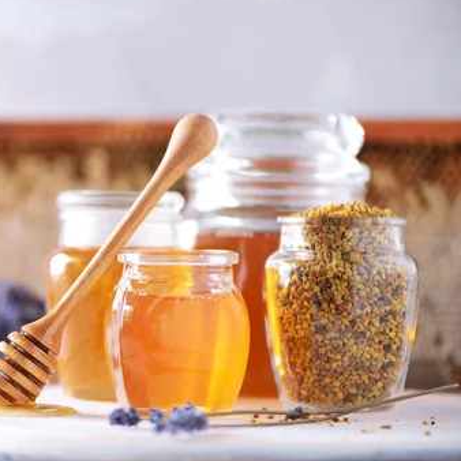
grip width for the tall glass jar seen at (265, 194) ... 86 mm
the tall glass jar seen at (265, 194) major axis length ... 137 mm
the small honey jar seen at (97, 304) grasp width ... 60 mm
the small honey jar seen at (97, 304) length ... 98 mm
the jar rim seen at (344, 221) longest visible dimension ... 56 mm
